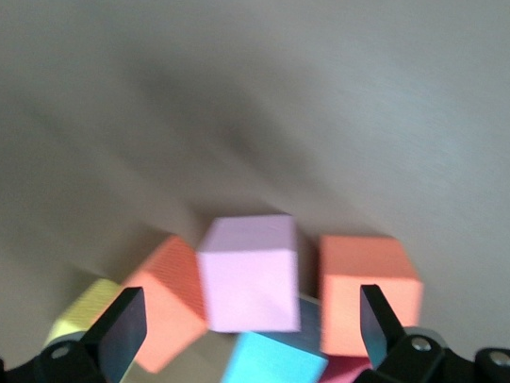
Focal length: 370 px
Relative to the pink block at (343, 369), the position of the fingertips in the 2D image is higher.
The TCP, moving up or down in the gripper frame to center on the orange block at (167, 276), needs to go 3.7 centimeters down.
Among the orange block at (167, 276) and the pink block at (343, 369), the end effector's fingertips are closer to the orange block.
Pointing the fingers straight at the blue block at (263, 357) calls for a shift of 0.2 centimeters to the right and 8.8 centimeters down.
